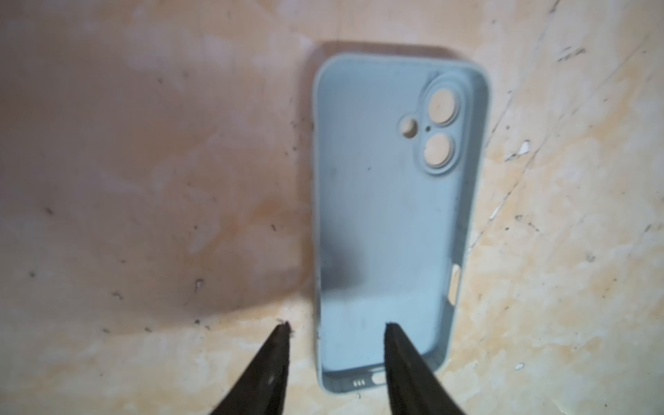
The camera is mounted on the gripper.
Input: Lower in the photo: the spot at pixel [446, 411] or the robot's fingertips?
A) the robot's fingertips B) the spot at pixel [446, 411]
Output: B
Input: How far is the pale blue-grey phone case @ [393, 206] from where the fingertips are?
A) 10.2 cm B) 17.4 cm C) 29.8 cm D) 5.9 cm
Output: D
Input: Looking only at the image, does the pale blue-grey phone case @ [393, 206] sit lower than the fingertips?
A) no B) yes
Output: A
